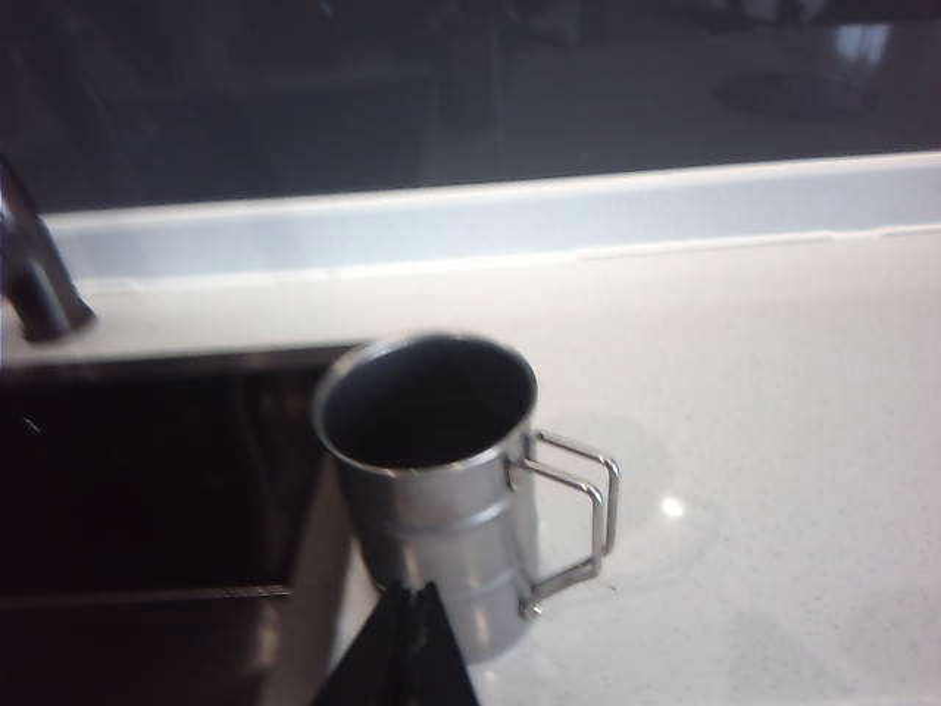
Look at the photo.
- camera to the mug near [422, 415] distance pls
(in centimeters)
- 26.4cm
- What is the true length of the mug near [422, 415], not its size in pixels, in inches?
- 5.0in
